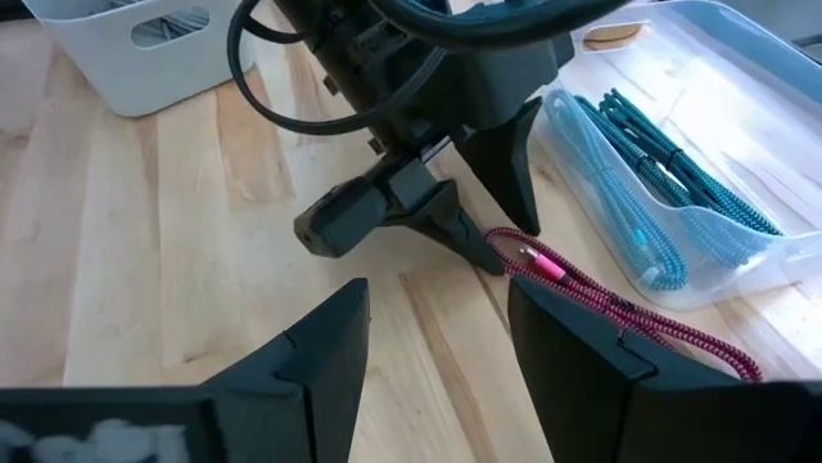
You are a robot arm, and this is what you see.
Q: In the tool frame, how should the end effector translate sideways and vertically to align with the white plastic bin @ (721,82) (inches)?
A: Move 10.7 inches right and 1.9 inches up.
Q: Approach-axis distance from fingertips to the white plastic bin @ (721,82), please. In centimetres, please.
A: Roughly 30.5 centimetres.
